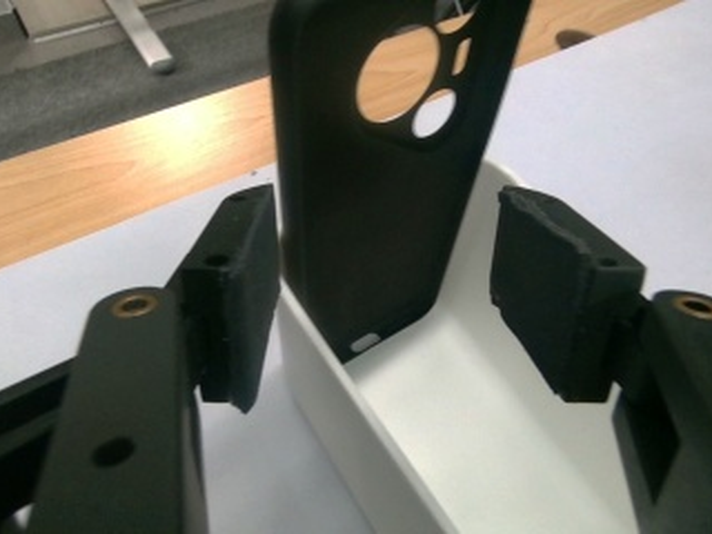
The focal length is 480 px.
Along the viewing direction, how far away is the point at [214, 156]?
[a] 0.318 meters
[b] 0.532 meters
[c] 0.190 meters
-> [a] 0.318 meters
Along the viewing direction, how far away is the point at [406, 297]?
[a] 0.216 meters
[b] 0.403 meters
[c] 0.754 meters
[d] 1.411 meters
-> [a] 0.216 meters
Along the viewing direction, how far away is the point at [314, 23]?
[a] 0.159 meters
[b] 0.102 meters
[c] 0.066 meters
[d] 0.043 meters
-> [b] 0.102 meters
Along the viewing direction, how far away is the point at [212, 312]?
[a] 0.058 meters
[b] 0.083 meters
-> [b] 0.083 meters
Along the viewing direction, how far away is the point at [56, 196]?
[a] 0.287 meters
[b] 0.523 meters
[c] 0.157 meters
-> [a] 0.287 meters
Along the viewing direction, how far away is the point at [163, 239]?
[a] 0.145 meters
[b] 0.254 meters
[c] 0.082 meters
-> [b] 0.254 meters
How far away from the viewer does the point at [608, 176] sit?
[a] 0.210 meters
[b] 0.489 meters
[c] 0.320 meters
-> [c] 0.320 meters
